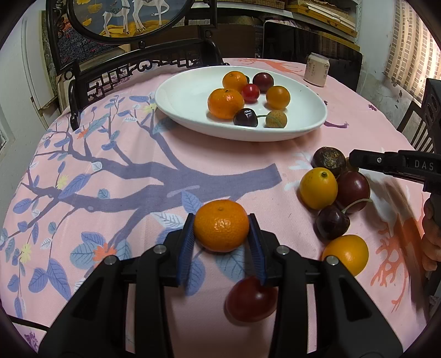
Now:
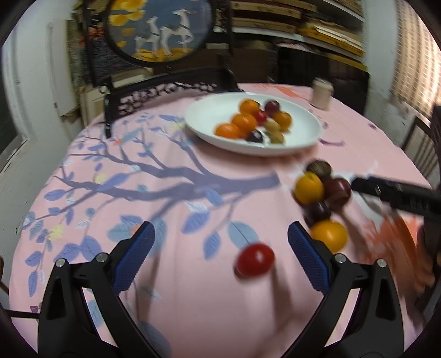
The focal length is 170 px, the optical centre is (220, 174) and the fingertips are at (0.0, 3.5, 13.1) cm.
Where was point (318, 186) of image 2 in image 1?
[332, 185]
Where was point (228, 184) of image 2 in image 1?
[210, 182]
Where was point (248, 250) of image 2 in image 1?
[245, 287]
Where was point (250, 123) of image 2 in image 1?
[237, 101]
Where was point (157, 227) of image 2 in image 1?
[122, 251]
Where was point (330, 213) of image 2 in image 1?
[347, 222]
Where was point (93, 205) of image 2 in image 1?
[55, 218]
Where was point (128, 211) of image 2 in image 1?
[88, 227]
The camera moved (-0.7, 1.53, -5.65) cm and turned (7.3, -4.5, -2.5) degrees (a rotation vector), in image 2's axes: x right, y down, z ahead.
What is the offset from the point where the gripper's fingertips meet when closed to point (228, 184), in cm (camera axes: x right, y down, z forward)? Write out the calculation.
Same point in image 1: (210, 182)
Lens distortion: small
Without the rotation = (210, 182) rotated by (-7.3, 4.5, 2.5) degrees = (223, 204)
Disparity in y = 204 - 184 = 20 px
Pixels from centre = 204 - 174 = 30 px
Depth = (focal length * move down - pixels from centre * move ahead) / disparity = (170 * 1.53 - 30 * (-5.65)) / 20 = (260.1 - (-169.5)) / 20 = 429.6 / 20 = 21.5 cm
Right of the camera = (x - centre x) * depth / focal length = (228 - 220) * 21.5 / 170 = 1.0 cm
Down from the camera = (y - centre y) * depth / focal length = (184 - 174) * 21.5 / 170 = 1.3 cm
Offset = (right, down, depth) - fingertips = (1.0, 1.3, 21.5) - (0.0, 3.5, 13.1) = (1.0, -2.2, 8.4) cm
If I closed now, would that point be between the fingertips? no
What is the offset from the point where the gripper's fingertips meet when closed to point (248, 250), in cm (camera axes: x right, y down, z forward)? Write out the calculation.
Same point in image 1: (245, 287)
Lens distortion: too large to triangulate
Estimated depth: about 12.3 cm
Right of the camera: about 2.2 cm
Down from the camera: about 6.0 cm
Offset = (right, down, depth) - fingertips = (2.2, 6.0, 12.3) - (0.0, 3.5, 13.1) = (2.2, 2.5, -0.8) cm
If I closed now, would that point be between the fingertips? no
